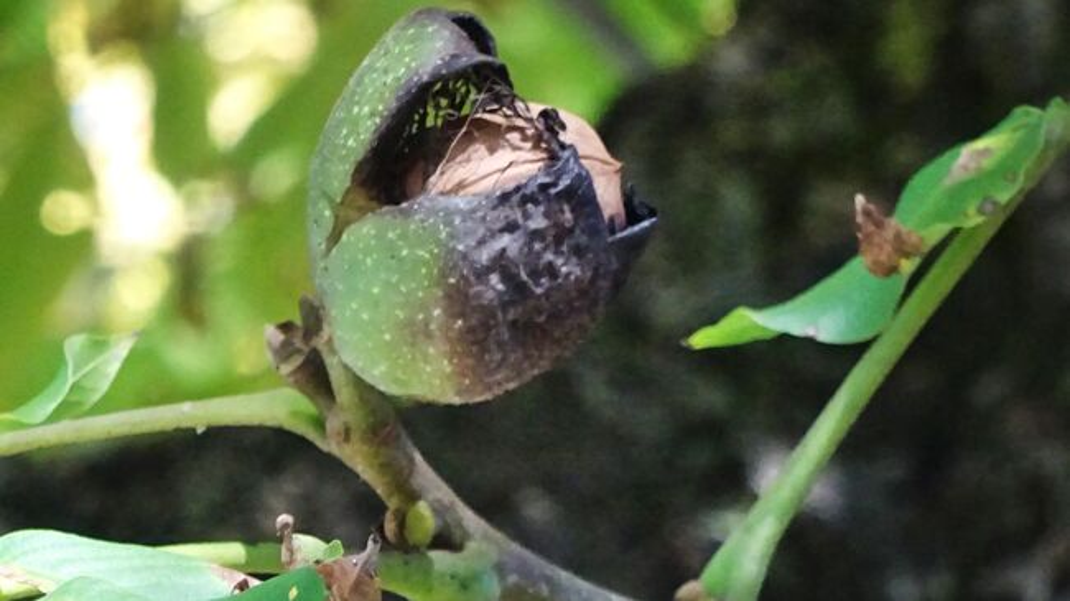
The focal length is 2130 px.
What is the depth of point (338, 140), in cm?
26.4
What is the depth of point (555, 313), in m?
0.260
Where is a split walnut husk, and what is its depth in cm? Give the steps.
Location: (461, 221)
Edge pixels: (422, 13), (494, 396)
Apparent size = sqrt((494 - 422)^2 + (396 - 13)^2) = 390 px
Physical size ≈ 4.8 cm
Depth = focal length * physical size / apparent size = 2130 * 4.8 / 390 = 26.2 cm
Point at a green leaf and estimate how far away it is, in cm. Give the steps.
Location: (919, 211)
Edge pixels: (692, 346), (1067, 112)
Apparent size = sqrt((1067 - 692)^2 + (346 - 112)^2) = 442 px
Physical size ≈ 6.4 cm
Depth = focal length * physical size / apparent size = 2130 * 6.4 / 442 = 30.8 cm
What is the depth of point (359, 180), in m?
0.261
